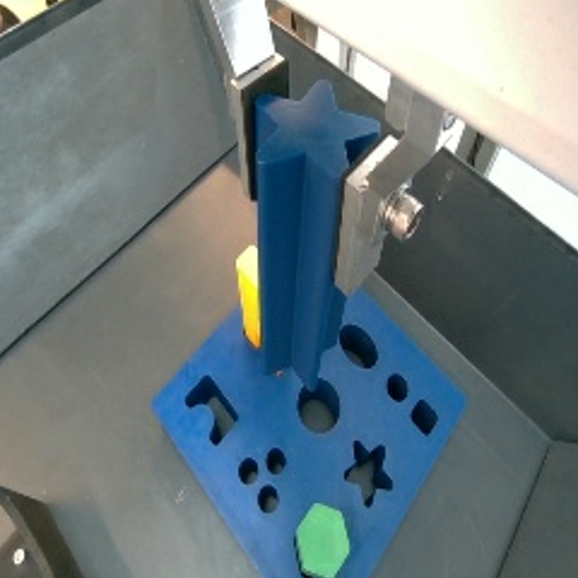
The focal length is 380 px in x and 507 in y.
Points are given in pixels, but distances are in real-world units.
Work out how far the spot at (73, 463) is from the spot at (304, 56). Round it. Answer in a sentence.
The segment joining the spot at (73, 463) and the spot at (304, 56) has a length of 44 cm.

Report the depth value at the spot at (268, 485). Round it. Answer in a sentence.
From the lens, the spot at (268, 485) is about 35 cm away.

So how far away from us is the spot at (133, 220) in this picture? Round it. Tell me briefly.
The camera depth at the spot at (133, 220) is 51 cm.

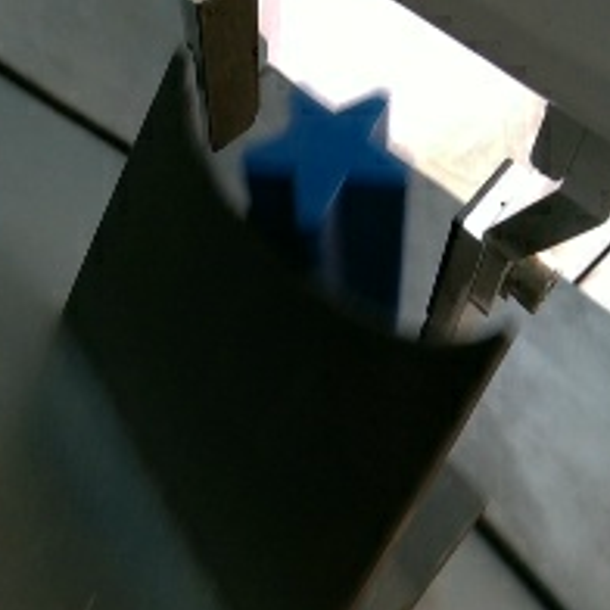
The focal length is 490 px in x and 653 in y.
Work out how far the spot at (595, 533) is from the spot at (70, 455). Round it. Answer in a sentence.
The segment joining the spot at (595, 533) and the spot at (70, 455) has a length of 30 cm.

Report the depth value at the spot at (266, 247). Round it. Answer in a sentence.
From the lens, the spot at (266, 247) is about 12 cm away.

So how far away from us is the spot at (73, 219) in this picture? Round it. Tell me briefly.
The camera depth at the spot at (73, 219) is 23 cm.

